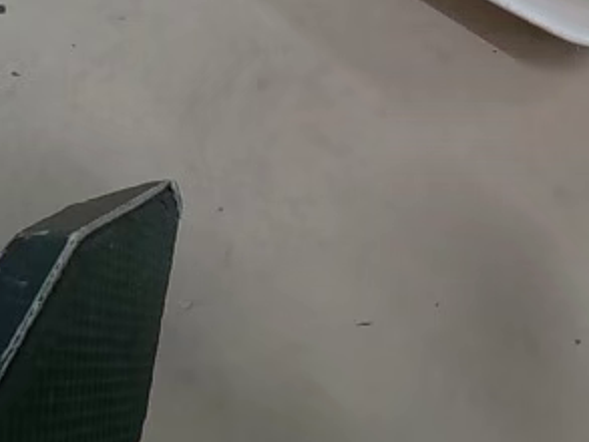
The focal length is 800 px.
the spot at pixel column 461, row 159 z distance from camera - 14.7 centimetres
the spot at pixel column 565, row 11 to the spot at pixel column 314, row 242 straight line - 6.7 centimetres
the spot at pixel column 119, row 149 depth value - 13.8 centimetres
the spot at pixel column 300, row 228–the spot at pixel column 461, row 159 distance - 3.5 centimetres
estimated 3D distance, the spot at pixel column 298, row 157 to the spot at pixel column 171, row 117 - 2.3 centimetres
